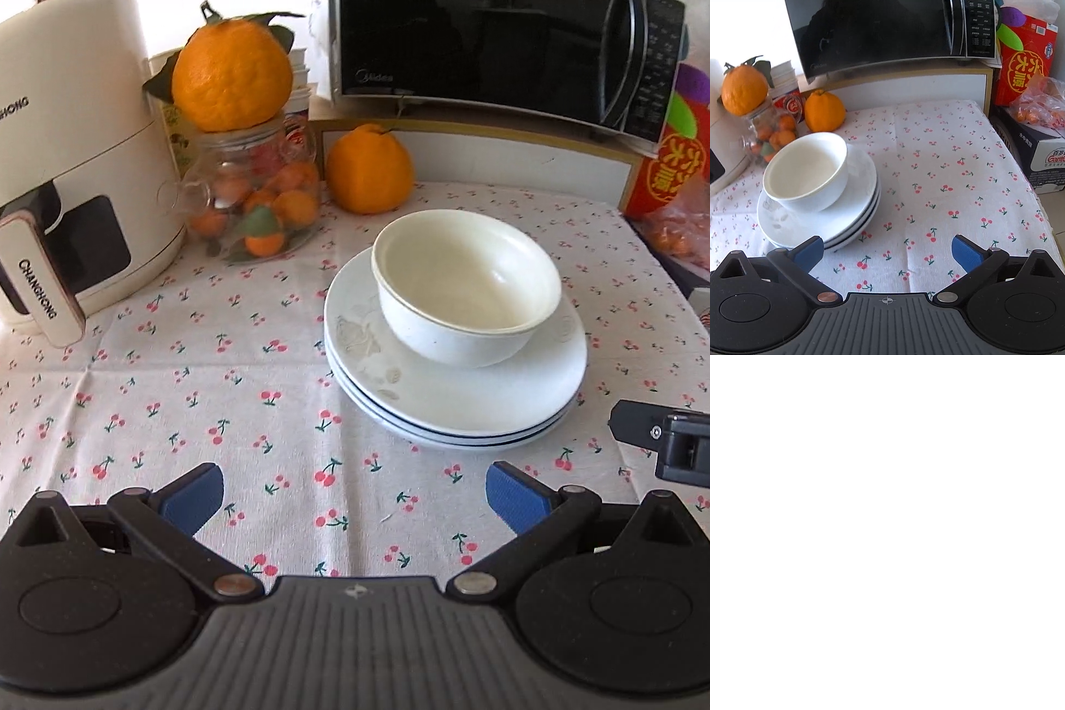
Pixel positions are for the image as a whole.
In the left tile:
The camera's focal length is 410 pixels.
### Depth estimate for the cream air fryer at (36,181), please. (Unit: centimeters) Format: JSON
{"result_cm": 21.5}

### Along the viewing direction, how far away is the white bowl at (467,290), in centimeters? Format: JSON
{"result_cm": 26.9}

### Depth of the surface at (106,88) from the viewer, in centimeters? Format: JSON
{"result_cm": 21.7}

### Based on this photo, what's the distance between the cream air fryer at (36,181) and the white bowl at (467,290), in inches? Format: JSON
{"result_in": 13.1}

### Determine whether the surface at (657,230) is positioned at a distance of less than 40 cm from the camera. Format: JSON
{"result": false}

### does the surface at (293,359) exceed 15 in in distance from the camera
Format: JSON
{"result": false}

